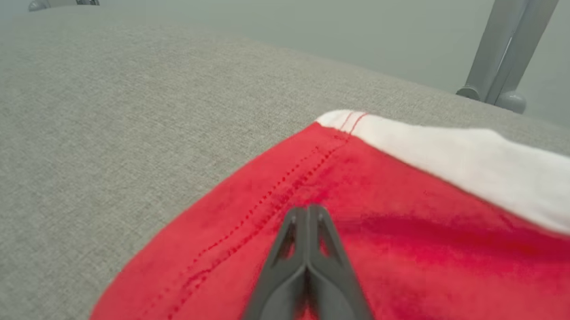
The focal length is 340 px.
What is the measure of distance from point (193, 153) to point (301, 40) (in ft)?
1.70

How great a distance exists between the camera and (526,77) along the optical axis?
0.47 metres

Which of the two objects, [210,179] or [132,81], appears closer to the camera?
[210,179]

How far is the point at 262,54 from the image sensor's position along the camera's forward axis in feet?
0.97

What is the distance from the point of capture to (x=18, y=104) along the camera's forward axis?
22.8 centimetres

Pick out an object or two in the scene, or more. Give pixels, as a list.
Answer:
- garment [471, 272]

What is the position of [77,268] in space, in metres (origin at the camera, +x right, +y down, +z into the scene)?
(-0.080, 0.042, 0.128)

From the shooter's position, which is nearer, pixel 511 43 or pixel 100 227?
pixel 100 227

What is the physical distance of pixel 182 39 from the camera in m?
0.32

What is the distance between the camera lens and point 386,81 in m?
0.26

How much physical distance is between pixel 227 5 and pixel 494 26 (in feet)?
1.61

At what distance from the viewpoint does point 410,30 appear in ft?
1.70

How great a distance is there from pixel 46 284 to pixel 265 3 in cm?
62.8

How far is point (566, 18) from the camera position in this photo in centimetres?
40.8

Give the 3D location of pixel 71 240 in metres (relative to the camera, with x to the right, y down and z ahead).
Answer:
(-0.088, 0.033, 0.139)

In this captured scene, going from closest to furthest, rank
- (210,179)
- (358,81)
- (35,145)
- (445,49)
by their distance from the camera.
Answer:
(210,179) → (35,145) → (358,81) → (445,49)

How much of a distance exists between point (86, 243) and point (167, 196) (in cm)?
3.8

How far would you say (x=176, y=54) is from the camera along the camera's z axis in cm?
29.1
